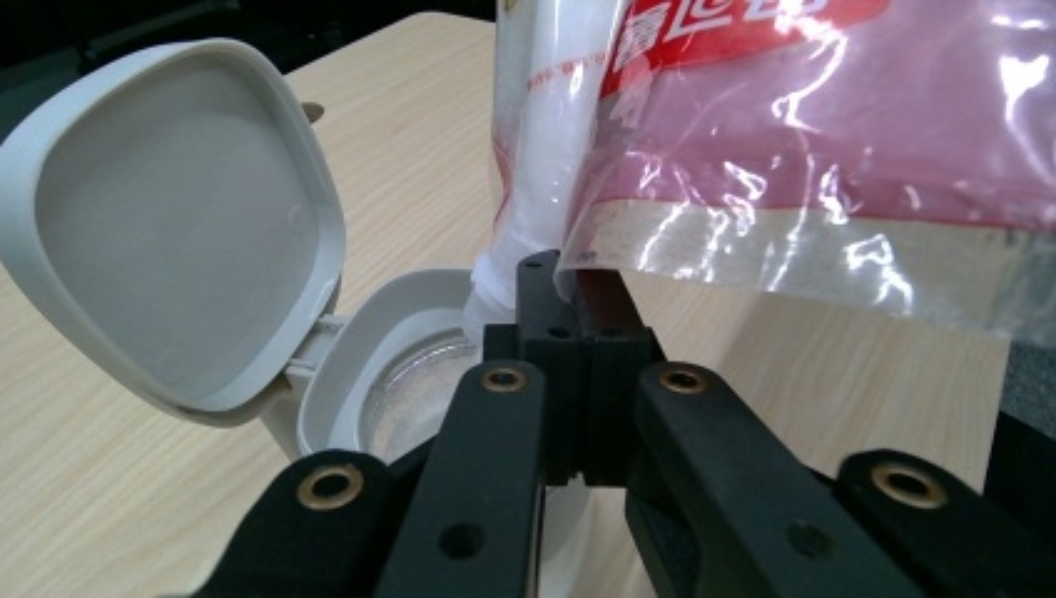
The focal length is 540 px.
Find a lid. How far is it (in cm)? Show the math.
Pixel: (173, 223)
Opposite edges: (73, 84), (289, 355)
Size in the image = √((289 - 73)² + (355 - 84)²) = 347 px
True size ≈ 7.5 cm
Depth = focal length × true size / size in the image = 540 × 7.5 / 347 = 11.7 cm
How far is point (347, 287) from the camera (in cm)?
31.3
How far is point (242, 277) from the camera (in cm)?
13.8
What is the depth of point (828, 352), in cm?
26.0
